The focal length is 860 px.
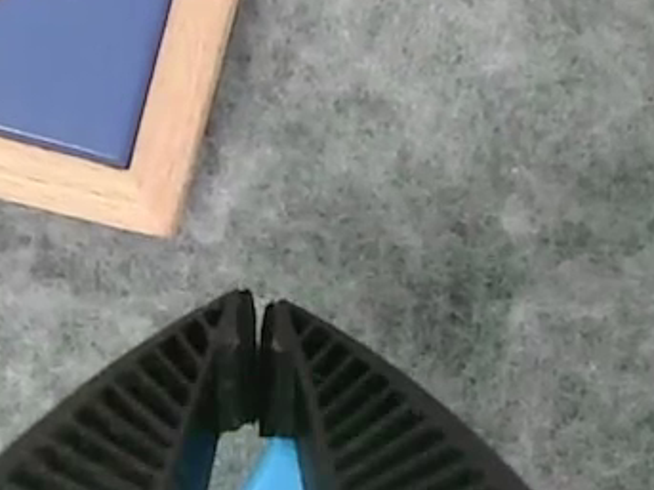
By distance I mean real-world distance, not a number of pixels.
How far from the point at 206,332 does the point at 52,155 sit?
0.044 meters

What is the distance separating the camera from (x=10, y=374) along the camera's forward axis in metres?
0.153

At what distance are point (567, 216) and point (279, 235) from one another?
2.07 inches

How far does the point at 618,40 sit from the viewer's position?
15.8 centimetres

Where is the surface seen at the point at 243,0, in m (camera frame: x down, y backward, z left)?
(-0.044, -0.151, 0.015)

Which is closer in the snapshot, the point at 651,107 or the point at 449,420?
the point at 449,420

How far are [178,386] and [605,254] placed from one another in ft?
0.286

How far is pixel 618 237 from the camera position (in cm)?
16.1

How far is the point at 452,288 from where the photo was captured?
6.29 inches

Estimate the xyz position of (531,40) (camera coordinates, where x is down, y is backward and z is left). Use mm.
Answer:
(-37, -157, -37)

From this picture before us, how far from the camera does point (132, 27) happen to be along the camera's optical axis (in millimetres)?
141

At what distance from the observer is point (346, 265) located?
0.158m

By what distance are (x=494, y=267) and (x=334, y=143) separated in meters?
0.037

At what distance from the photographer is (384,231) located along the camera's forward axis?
0.158m

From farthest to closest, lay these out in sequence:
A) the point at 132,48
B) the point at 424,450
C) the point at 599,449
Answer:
the point at 599,449, the point at 132,48, the point at 424,450

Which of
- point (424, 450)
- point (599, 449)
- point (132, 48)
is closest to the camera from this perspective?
point (424, 450)

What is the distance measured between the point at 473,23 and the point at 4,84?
83mm

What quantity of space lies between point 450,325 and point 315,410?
0.058 metres

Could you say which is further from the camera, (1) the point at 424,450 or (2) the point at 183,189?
(2) the point at 183,189

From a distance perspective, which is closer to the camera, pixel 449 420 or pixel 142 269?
pixel 449 420

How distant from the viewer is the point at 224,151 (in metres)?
0.154

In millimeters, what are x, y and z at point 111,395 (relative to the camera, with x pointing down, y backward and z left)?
(18, -106, 26)

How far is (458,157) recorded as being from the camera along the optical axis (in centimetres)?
15.8
